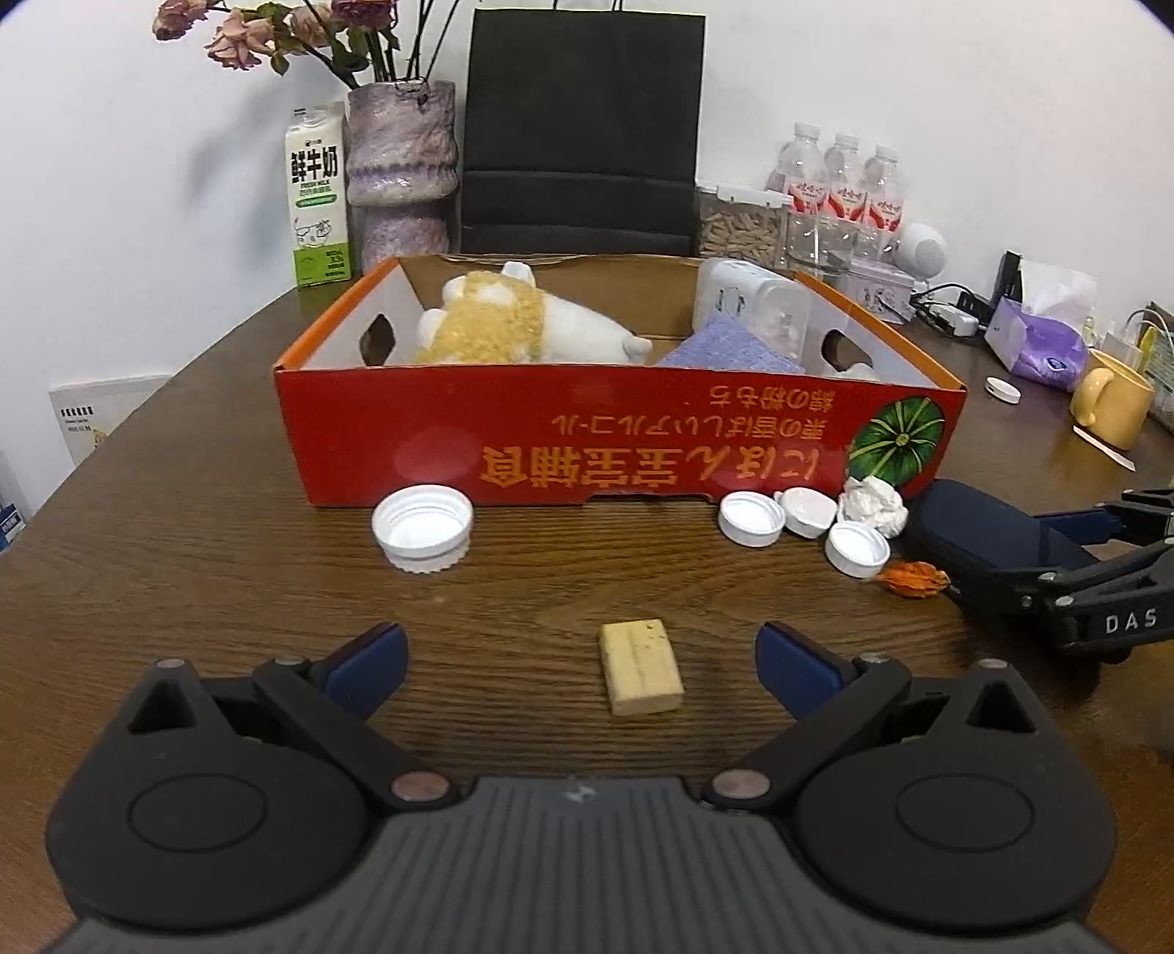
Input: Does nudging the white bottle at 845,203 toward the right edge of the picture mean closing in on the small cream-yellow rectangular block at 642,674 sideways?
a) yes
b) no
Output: b
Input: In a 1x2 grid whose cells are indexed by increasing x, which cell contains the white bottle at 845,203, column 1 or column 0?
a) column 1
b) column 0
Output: a
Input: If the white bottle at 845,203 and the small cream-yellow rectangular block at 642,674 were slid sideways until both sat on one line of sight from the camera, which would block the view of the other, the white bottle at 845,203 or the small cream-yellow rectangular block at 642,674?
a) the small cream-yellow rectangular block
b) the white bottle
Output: a
